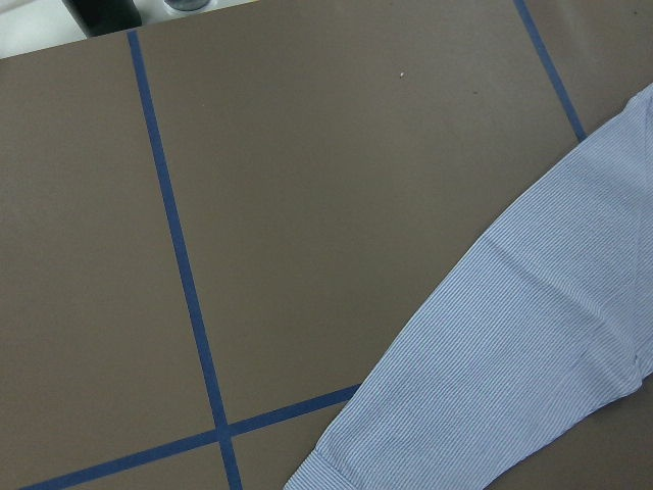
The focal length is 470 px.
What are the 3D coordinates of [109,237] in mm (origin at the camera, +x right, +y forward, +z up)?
(-197, 430, 9)

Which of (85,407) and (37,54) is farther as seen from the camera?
(37,54)

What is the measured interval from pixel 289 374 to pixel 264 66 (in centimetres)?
30.0

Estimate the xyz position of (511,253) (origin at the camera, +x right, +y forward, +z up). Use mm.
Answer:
(169, 435, -5)

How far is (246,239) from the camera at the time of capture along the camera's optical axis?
43.4 centimetres

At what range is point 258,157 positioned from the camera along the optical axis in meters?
0.45

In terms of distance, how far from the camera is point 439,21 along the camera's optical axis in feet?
1.63

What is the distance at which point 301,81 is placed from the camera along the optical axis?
0.47 metres

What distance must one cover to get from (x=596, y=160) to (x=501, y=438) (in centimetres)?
27.6

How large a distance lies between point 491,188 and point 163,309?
322 millimetres

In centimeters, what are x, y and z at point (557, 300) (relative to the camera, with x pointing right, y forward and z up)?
(20.6, 42.4, -4.7)

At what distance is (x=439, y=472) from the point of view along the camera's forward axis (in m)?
0.39

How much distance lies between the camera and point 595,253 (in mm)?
440

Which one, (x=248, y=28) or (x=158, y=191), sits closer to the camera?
(x=158, y=191)

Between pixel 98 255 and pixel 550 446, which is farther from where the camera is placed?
pixel 98 255

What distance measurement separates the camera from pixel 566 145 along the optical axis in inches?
18.40

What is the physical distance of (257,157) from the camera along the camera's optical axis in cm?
45.4

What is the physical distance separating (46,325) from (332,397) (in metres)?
0.25

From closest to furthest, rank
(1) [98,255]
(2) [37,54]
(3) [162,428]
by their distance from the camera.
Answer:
(3) [162,428], (1) [98,255], (2) [37,54]

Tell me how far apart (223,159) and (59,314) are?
20.0 cm

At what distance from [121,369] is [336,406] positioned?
185 mm

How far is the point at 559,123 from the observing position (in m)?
0.47

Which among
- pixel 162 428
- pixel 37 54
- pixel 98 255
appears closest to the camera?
pixel 162 428
